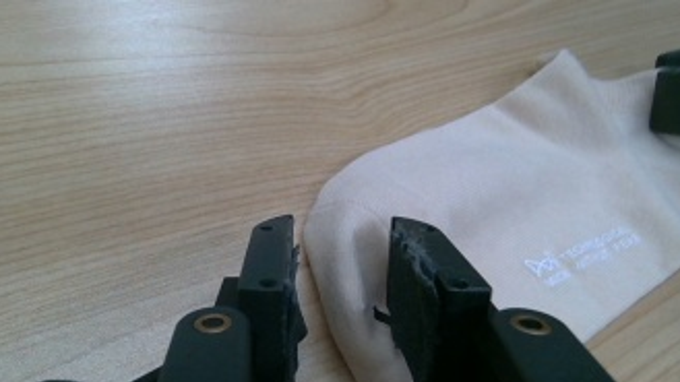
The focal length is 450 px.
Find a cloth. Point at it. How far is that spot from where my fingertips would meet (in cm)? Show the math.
Where the fingertips would meet: pixel (336, 277), depth ≈ 11.4 cm
Cloth: pixel (579, 201), depth ≈ 14.8 cm
Forward = object depth - fingertip depth = 14.8 - 11.4 = 3.4 cm
Right of the fingertips ≈ 8.4 cm
Down from the fingertips ≈ -2.3 cm
Straight-line distance = √(forward² + right² + down²) = √(3.4² + 8.4² + (-2.3)²) = 9.3 cm
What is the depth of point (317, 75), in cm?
15.4
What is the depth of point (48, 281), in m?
0.102
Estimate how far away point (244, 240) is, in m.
0.118
